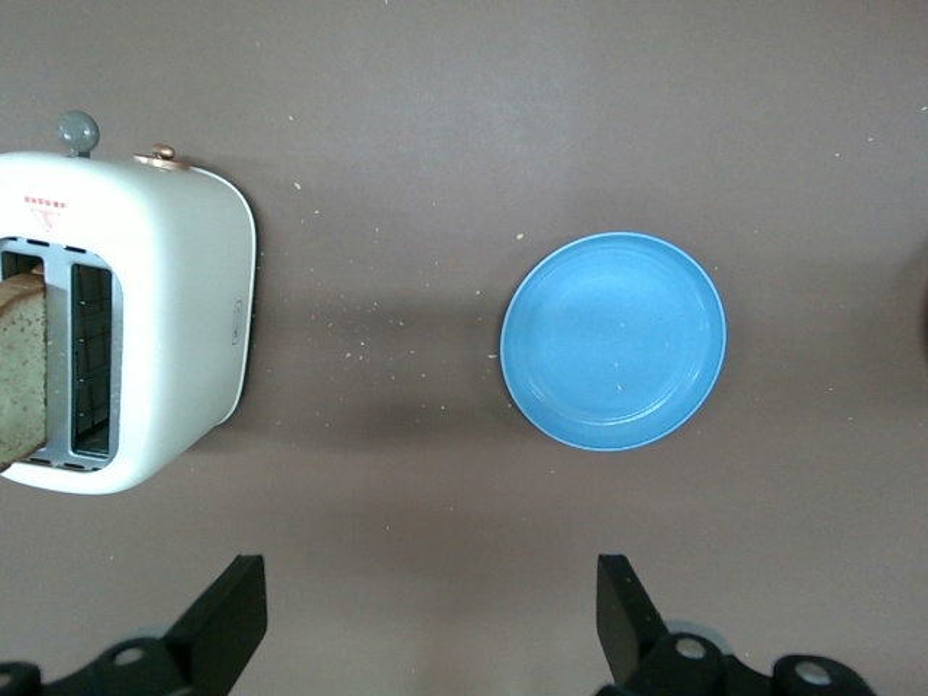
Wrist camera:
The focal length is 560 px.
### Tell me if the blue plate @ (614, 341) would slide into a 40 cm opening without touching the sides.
yes

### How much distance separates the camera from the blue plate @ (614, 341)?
approx. 51.1 cm

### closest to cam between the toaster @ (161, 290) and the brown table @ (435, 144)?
the toaster

